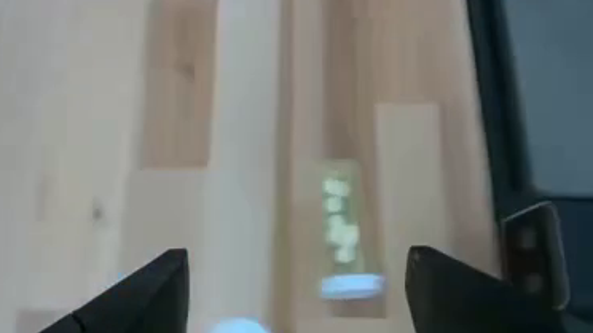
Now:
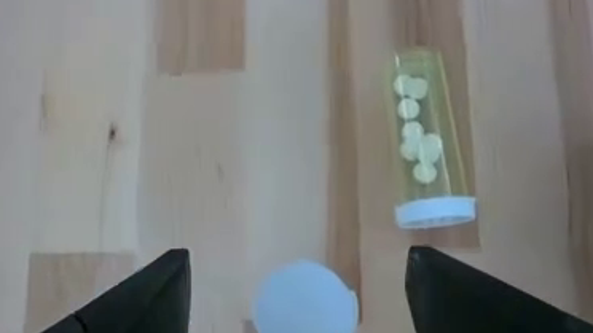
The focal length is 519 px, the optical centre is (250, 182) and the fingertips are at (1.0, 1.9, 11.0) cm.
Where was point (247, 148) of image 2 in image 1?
[207, 231]
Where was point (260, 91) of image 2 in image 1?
[220, 186]
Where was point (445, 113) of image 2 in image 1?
[362, 210]
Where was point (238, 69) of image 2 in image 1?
[203, 166]
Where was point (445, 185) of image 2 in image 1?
[360, 265]
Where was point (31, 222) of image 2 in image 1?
[19, 285]
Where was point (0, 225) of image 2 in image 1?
out of view
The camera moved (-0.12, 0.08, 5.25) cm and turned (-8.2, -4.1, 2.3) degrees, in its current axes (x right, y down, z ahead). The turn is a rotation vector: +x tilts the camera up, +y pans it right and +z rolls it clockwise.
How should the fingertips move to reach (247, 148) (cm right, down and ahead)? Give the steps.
Match in image 1: (207, 231)
Lens distortion: small
Corrected for the turn = (207, 231) rotated by (8.2, 4.1, -2.3) degrees = (245, 157)
Parallax in y = 157 - 148 = 9 px, too small to triangulate
Depth ≈ 20.6 cm
Right of the camera = (x - centre x) × depth / focal length = (247 - 250) × 20.6 / 519 = -0.1 cm
Down from the camera = (y - centre y) × depth / focal length = (148 - 182) × 20.6 / 519 = -1.3 cm
From the fingertips = (right, down, depth) - fingertips = (-0.1, -1.3, 20.6) - (1.0, 1.9, 11.0) = (-1.1, -3.2, 9.6) cm
Between the fingers? no
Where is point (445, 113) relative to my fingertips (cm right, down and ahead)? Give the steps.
Match in image 1: (362, 210)
Lens distortion: small
Corrected for the turn = (362, 210) rotated by (8.2, 4.1, -2.3) degrees = (402, 130)
Parallax in x = 402 - 445 = -43 px
Pixels from centre = 402 - 250 = 152 px
Depth = (focal length × move right - pixels from centre × move ahead) / parallax = (519 × (-0.12) - 152 × 5.25) / (-43) = (-62.28 - 798) / (-43) = -860.28 / (-43) = 20.0 cm
Right of the camera = (x - centre x) × depth / focal length = (445 - 250) × 20.0 / 519 = 7.5 cm
Down from the camera = (y - centre y) × depth / focal length = (113 - 182) × 20.0 / 519 = -2.7 cm
From the fingertips = (right, down, depth) - fingertips = (7.5, -2.7, 20.0) - (1.0, 1.9, 11.0) = (6.5, -4.6, 9.0) cm
Between the fingers? no
